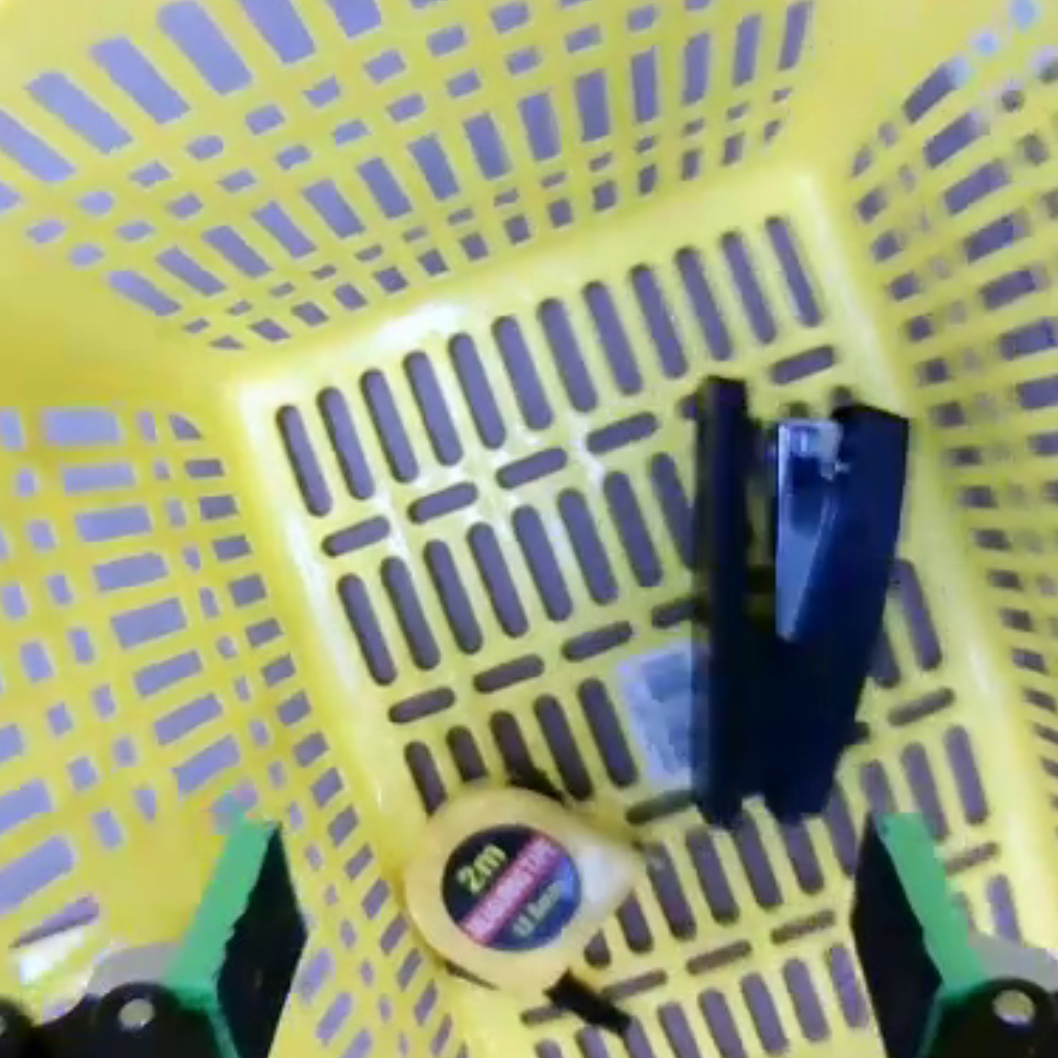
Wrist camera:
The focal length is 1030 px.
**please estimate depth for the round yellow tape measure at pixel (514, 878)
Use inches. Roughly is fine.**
11 in

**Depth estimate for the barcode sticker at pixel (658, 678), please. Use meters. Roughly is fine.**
0.29 m

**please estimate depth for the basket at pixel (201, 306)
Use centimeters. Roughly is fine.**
24 cm

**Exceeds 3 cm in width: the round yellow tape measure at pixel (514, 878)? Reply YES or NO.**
YES

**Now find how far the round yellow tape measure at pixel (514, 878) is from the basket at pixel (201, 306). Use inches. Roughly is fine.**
7 in

